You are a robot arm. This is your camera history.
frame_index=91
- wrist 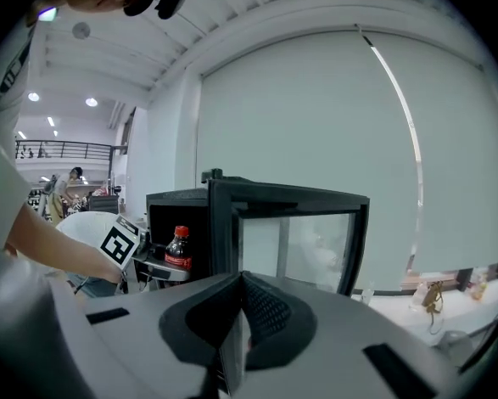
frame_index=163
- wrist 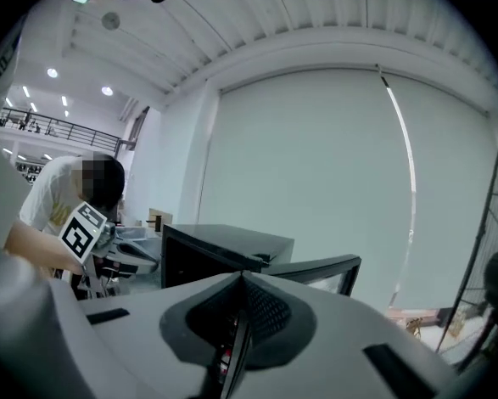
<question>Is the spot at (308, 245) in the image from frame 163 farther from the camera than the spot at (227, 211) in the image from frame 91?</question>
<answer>Yep.</answer>
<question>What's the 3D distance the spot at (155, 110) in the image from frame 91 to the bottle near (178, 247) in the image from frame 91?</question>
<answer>About 209.5 centimeters.</answer>
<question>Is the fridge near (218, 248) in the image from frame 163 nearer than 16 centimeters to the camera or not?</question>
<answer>Nope.</answer>
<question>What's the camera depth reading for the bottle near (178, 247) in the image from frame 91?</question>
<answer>About 23.0 centimeters.</answer>
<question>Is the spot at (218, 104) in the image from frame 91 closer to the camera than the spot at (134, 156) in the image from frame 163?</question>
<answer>Yep.</answer>
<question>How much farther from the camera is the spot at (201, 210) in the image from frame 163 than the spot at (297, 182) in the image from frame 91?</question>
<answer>44.8 centimeters.</answer>
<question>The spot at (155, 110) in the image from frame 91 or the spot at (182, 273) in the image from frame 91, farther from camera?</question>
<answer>The spot at (155, 110) in the image from frame 91.</answer>
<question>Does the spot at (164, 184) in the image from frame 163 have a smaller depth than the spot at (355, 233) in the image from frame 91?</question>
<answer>Nope.</answer>
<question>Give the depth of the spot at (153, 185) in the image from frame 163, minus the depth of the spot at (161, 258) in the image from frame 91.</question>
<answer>114.5 centimeters.</answer>
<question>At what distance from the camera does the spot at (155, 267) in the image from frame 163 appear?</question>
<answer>About 19.8 centimeters.</answer>
